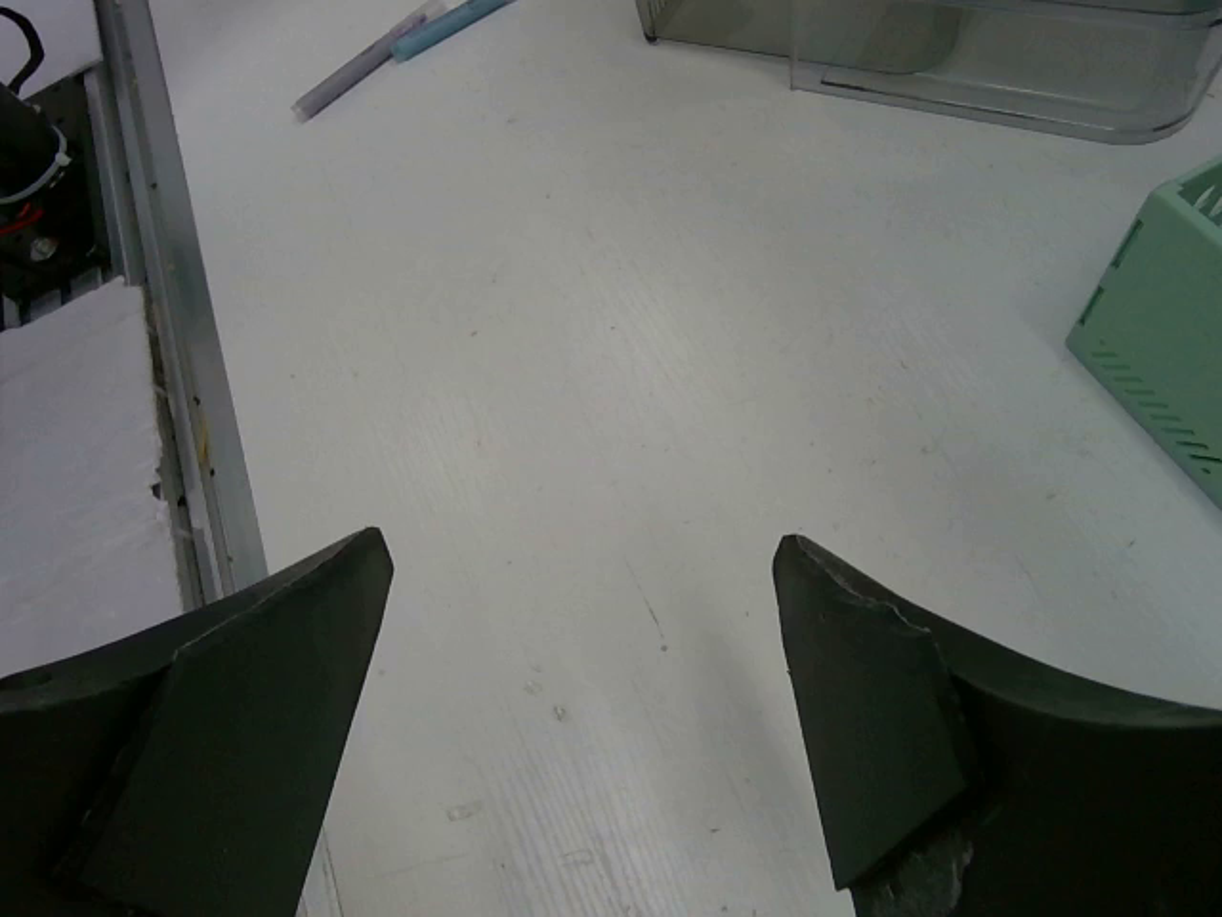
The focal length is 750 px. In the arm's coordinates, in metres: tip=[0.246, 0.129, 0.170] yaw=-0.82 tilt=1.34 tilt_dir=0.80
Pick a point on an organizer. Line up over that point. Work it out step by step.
Organizer: at (1148, 333)
Going straight down, the gripper lands at: (677, 683)
Error right in the image ≈ 0.173 m
Error up in the image ≈ 0.106 m
Image right, in the arm's axes = (cos(yaw), sin(yaw)) = (cos(-0.82), sin(-0.82)) = (0.682, -0.731)
Image up, in the arm's axes = (-sin(yaw), cos(yaw)) = (0.731, 0.682)
Move = error right * image right + error up * image up = 0.173 * (0.682, -0.731) + 0.106 * (0.731, 0.682) = (0.195, -0.054) m
Goal = tip + move = (0.246, 0.129) + (0.195, -0.054) = (0.441, 0.075) m
Distance to move = sqrt(0.195^2 + (-0.054)^2) = 0.202 m
Lined up before moving (within 0.02 m)? 0.202 >= 0.02, so no
